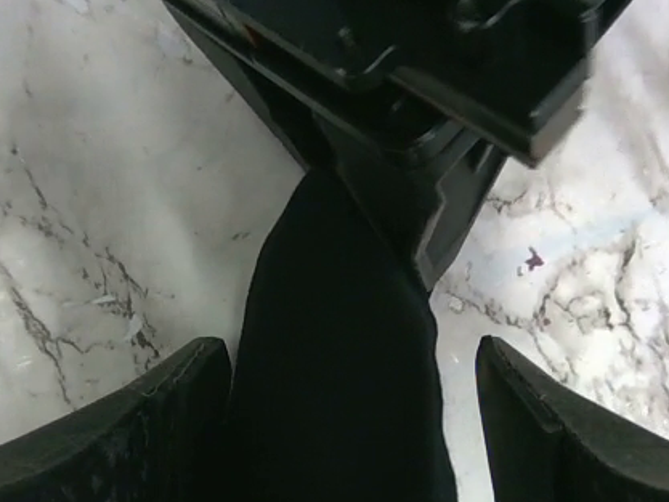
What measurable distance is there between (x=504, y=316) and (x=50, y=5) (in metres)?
0.145

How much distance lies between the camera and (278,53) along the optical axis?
0.295 ft

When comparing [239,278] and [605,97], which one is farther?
[605,97]

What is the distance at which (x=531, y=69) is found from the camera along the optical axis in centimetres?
6.3

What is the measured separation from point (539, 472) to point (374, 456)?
0.044 metres

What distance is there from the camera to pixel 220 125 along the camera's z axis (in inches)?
6.58

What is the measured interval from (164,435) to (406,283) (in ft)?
0.197

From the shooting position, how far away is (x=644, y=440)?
0.267ft

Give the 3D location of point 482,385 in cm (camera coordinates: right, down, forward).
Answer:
(3.3, 3.0, 13.8)

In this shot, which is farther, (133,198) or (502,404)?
(133,198)

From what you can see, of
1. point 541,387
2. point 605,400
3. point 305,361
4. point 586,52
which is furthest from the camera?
point 605,400

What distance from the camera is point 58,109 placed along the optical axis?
0.521 ft

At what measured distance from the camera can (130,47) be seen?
0.164 m

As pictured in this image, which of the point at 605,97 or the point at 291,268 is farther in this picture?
the point at 605,97

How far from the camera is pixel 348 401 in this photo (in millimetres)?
123

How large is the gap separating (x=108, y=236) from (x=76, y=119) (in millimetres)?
30

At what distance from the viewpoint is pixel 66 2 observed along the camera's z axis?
6.34 inches

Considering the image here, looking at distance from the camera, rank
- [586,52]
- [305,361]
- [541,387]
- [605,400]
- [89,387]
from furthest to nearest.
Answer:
[605,400], [89,387], [305,361], [541,387], [586,52]

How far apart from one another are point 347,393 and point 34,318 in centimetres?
8.1

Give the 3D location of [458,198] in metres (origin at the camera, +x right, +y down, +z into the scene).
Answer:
(0.026, -0.011, 0.132)

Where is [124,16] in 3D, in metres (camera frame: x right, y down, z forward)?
(-0.053, -0.059, 0.164)

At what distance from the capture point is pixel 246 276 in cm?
16.6

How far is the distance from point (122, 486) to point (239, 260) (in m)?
0.084
